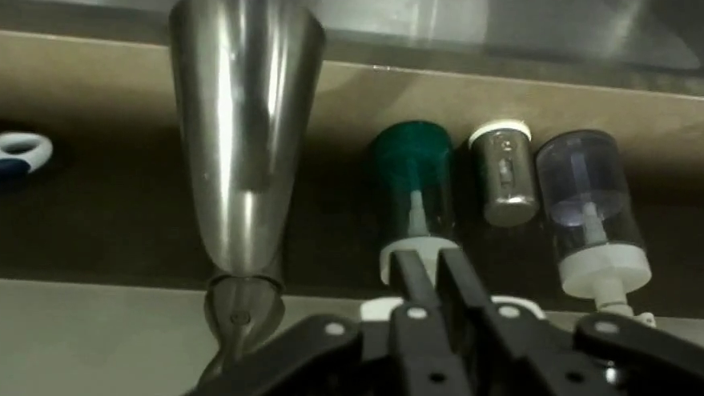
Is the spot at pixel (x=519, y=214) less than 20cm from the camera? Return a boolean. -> false
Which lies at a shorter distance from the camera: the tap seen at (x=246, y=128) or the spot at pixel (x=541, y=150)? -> It's the tap seen at (x=246, y=128).
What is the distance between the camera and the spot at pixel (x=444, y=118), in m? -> Depth: 0.448m.
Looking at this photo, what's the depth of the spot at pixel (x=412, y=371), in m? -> The depth is 0.099m.
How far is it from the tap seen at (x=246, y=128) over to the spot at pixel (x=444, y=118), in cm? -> I'd say 29.0cm.
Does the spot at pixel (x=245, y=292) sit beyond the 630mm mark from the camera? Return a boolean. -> false
